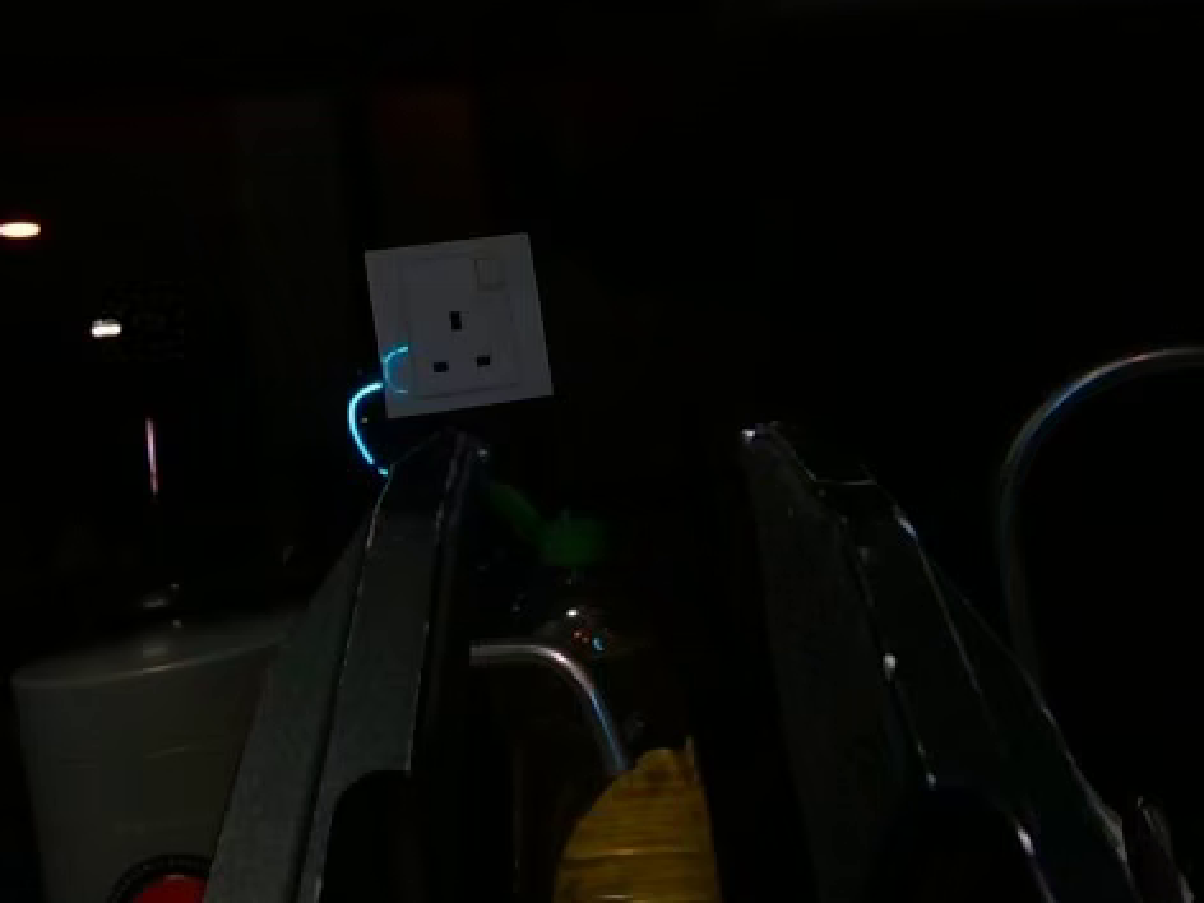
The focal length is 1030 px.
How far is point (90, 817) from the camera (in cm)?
34.3
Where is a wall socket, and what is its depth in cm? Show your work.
Location: (455, 302)
Edge pixels: (446, 242), (470, 406)
Span in pixels = √((470 - 446)² + (406 - 242)²) = 166 px
Actual span ≈ 8.4 cm
Distance from the camera = focal length · actual span / span in pixels = 1030 · 8.4 / 166 = 52.1 cm
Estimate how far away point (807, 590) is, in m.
0.088
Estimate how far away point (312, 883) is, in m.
0.061
